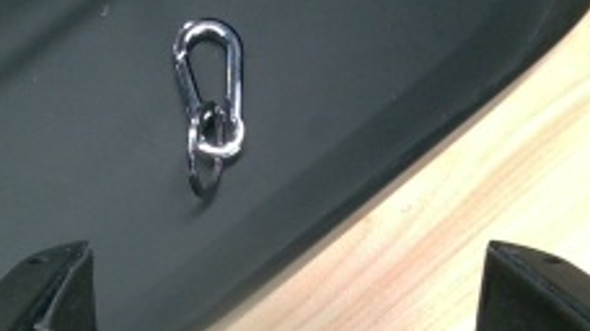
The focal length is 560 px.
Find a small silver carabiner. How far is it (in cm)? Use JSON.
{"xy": [216, 120], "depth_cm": 19.2}
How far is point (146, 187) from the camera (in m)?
0.188
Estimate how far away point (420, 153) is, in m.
0.197
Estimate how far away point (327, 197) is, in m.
0.195
